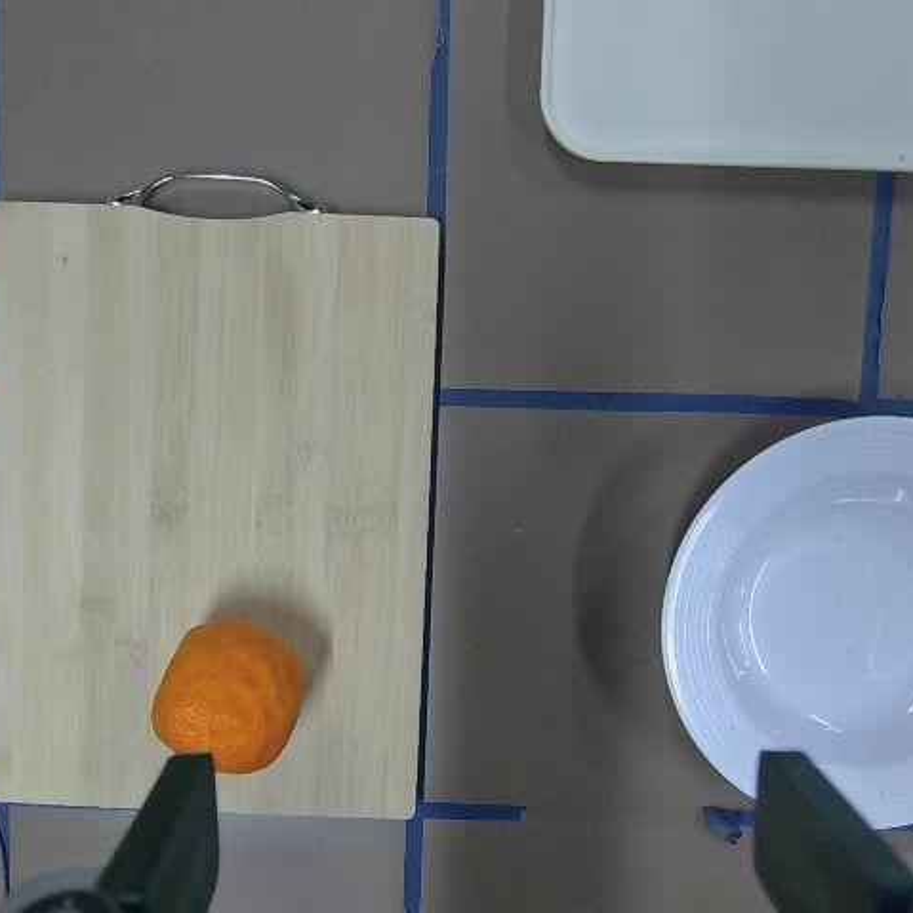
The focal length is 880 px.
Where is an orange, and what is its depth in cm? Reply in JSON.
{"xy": [233, 689], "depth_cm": 43.1}
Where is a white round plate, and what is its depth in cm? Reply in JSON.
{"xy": [837, 607], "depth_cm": 49.2}
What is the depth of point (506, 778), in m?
0.508
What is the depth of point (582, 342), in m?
0.483
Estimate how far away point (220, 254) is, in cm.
46.4
